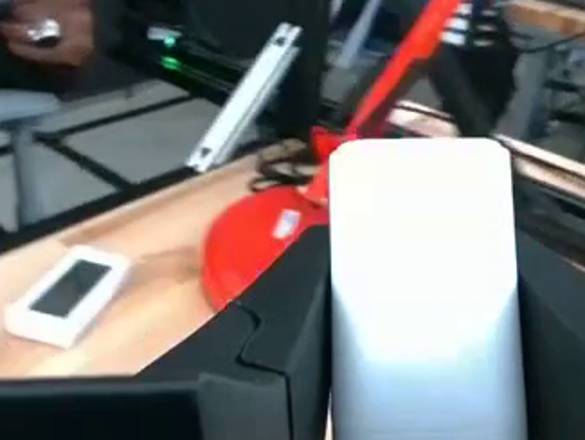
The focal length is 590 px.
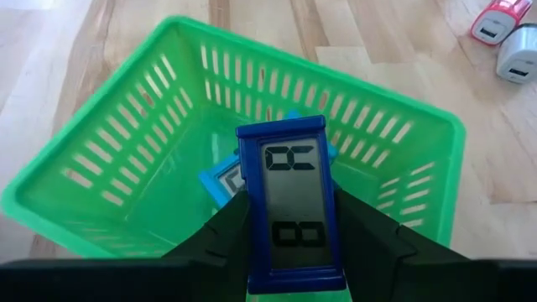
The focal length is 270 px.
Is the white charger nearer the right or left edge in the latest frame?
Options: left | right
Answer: right
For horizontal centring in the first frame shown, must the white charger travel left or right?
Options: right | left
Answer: right
